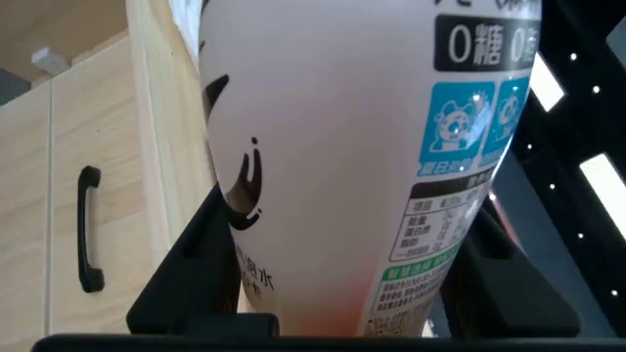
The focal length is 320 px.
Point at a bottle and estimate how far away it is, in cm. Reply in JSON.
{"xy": [333, 147], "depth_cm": 5.5}
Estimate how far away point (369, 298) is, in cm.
7.4
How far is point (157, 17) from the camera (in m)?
0.450
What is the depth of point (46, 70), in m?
1.188
